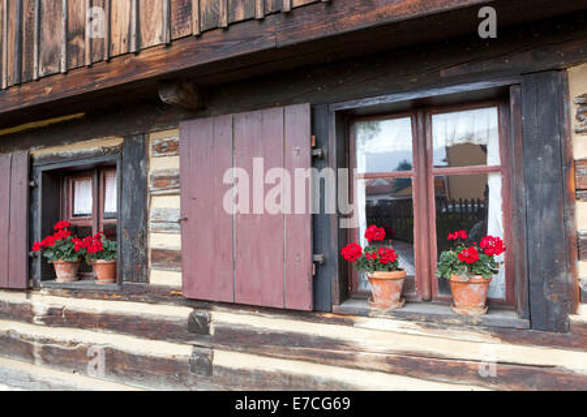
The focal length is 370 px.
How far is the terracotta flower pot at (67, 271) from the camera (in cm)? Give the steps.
Edge pixels: (52, 263), (79, 263)
Actual size ≈ 26.1 cm
Size in pixels = 79 - 52 = 27 px
Distance from the camera = focal length * actual size / size in pixels = 370 * 26.1 / 27 = 357.7 cm
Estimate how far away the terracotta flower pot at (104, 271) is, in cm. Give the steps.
Edge pixels: (104, 259), (104, 284)
Actual size ≈ 22.3 cm
Size in pixels = 284 - 259 = 25 px
Distance from the camera = focal length * actual size / size in pixels = 370 * 22.3 / 25 = 330.0 cm
